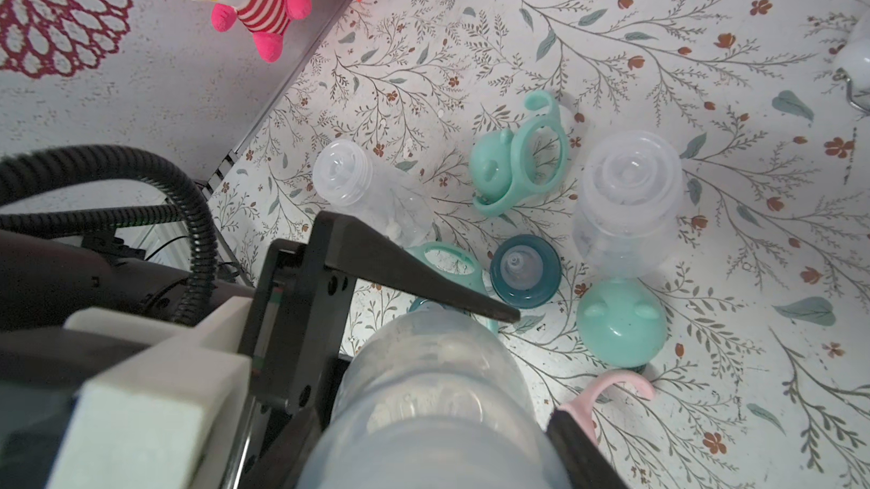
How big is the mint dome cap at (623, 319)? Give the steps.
True size ≈ 6.2 cm
Edges: (592, 353), (650, 292)
Apparent size = √((650 - 592)² + (353 - 292)²) = 84 px
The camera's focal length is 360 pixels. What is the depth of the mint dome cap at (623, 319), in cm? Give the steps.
Depth = focal length × true size / apparent size = 360 × 6.2 / 84 = 26.6 cm
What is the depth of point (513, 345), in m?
0.35
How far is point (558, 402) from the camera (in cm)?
31.9
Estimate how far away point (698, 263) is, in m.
0.30
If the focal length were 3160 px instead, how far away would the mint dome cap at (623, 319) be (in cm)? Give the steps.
Depth = focal length × true size / apparent size = 3160 × 6.2 / 84 = 233.2 cm
